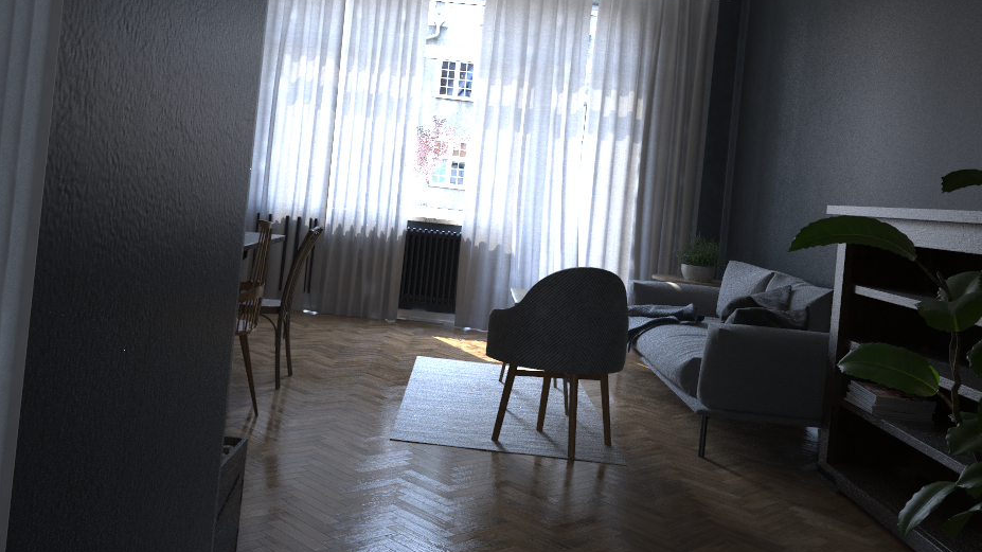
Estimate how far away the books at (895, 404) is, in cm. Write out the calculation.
Endpoints: (846, 398), (934, 408)
Actual size ≈ 35.1 cm
Size in the image = √((934 − 846)² + (408 − 398)²) = 89 px
Focal length ≈ 940 px
Distance = focal length × actual size ÷ size in the image = 940 × 35.1 ÷ 89 = 370.7 cm
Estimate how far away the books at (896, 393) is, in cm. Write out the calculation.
Endpoints: (849, 384), (933, 404)
Actual size ≈ 34.3 cm
Size in the image = √((933 − 849)² + (404 − 384)²) = 86 px
Distance = focal length × actual size ÷ size in the image = 940 × 34.3 ÷ 86 = 374.9 cm
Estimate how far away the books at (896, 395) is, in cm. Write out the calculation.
Endpoints: (848, 386), (933, 407)
Actual size ≈ 34.9 cm
Size in the image = √((933 − 848)² + (407 − 386)²) = 88 px
Distance = focal length × actual size ÷ size in the image = 940 × 34.9 ÷ 88 = 372.8 cm
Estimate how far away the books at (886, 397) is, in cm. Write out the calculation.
Endpoints: (847, 389), (934, 408)
Actual size ≈ 35.1 cm
Size in the image = √((934 − 847)² + (408 − 389)²) = 89 px
Distance = focal length × actual size ÷ size in the image = 940 × 35.1 ÷ 89 = 370.7 cm
